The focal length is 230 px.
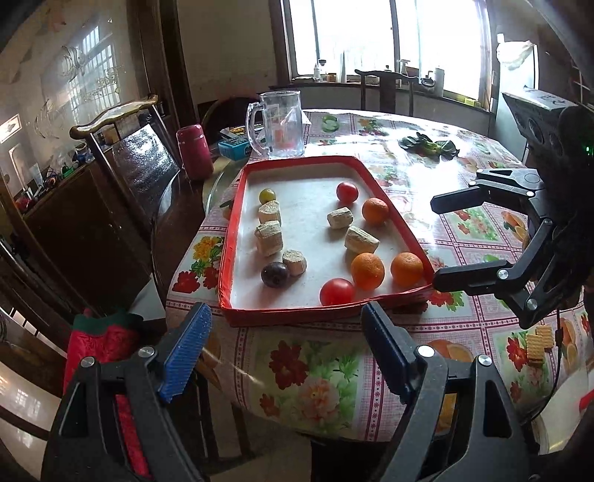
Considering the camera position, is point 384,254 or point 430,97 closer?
point 384,254

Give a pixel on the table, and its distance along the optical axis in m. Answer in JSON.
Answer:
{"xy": [371, 371], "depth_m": 0.157}

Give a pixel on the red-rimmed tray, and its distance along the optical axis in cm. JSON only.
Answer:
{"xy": [228, 260], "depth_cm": 23.7}

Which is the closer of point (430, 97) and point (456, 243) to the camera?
point (456, 243)

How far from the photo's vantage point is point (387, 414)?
0.130 m

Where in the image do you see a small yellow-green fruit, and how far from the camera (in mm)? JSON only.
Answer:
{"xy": [267, 194], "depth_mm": 329}

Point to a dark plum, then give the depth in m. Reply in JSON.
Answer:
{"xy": [275, 274], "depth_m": 0.218}

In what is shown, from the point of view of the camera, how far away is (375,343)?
8.9 centimetres

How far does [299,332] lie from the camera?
0.639 feet

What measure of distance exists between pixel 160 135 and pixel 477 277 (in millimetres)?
999

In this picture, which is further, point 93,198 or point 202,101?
point 202,101

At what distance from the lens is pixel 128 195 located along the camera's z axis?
1.824ft

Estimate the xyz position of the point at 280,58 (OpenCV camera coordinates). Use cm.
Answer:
(-3.4, -140.2, 131.5)

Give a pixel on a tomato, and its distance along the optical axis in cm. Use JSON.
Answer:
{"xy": [337, 292], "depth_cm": 19.0}

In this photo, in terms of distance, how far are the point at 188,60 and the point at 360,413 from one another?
2.145m

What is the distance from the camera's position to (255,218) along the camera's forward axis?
32.2 centimetres

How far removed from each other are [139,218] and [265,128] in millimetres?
473

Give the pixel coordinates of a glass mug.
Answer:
(280, 124)

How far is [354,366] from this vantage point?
0.164 metres

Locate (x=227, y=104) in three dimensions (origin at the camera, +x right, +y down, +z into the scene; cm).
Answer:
(-47.6, -114.2, 158.7)

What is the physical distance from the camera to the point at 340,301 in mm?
188

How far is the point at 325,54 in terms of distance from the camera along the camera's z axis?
52.80 inches

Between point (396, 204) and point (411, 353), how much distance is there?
0.300m
